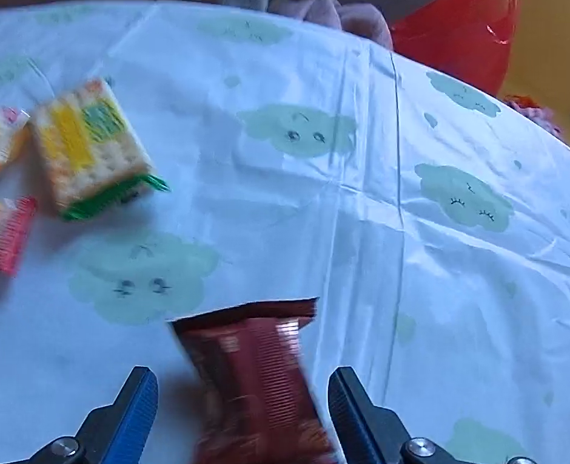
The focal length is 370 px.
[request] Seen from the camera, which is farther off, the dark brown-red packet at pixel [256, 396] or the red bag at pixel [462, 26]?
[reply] Checking the dark brown-red packet at pixel [256, 396] against the red bag at pixel [462, 26], the farther from the camera turns out to be the red bag.
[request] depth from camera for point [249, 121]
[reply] Looking through the camera, point [249, 121] is about 20.6 centimeters away.
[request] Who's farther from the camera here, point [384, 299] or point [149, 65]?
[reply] Ranking point [384, 299] and point [149, 65] by depth, the farther comes out as point [149, 65].
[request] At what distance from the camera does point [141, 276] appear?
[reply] The camera sees point [141, 276] at a depth of 14.8 centimeters.
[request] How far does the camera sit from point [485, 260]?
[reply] The estimated depth of point [485, 260] from the camera is 18.3 centimeters.
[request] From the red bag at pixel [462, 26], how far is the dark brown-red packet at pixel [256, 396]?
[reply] From the red bag at pixel [462, 26] to the dark brown-red packet at pixel [256, 396] it is 52.2 centimeters.
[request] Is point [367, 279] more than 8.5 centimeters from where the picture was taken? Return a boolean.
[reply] true
